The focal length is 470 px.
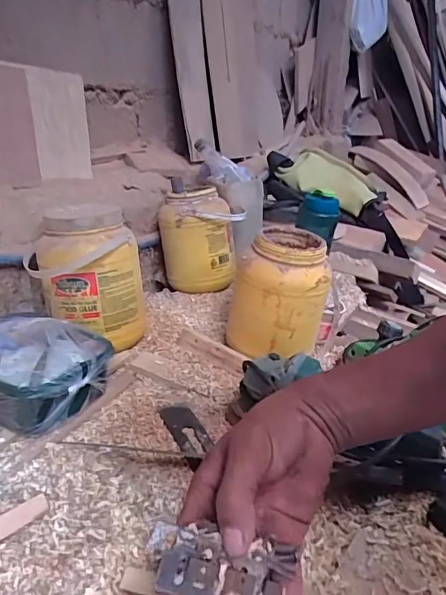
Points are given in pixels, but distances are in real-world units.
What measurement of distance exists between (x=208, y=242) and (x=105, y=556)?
2.177 feet

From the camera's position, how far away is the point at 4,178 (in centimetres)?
82.2

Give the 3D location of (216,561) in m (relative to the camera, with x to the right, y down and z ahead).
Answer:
(-0.004, 0.172, 0.310)

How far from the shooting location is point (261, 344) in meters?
0.78

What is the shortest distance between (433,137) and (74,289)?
2141 mm

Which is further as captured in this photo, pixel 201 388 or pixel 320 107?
pixel 320 107

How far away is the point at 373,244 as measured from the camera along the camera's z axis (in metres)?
1.29

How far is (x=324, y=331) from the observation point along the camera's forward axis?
906mm

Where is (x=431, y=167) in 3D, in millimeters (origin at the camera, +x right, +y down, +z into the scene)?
(905, -565, 2066)

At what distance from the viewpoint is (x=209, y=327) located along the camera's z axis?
0.94 m

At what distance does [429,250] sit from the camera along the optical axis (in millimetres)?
1898

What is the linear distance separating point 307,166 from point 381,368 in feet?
3.81

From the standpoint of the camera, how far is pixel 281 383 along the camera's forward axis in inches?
23.87

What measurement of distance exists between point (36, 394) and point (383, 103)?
2247mm

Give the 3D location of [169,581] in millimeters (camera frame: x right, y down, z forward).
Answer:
(-34, 182, 305)

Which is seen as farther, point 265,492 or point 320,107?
point 320,107

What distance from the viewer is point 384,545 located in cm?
50.7

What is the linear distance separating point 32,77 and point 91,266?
0.38 metres

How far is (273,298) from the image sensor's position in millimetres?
748

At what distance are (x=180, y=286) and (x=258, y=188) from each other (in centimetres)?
28.3

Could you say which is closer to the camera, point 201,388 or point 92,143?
point 201,388

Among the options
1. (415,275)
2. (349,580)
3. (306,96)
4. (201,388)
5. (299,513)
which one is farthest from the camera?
(306,96)

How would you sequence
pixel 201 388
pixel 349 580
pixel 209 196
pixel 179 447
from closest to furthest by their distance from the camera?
pixel 349 580, pixel 179 447, pixel 201 388, pixel 209 196
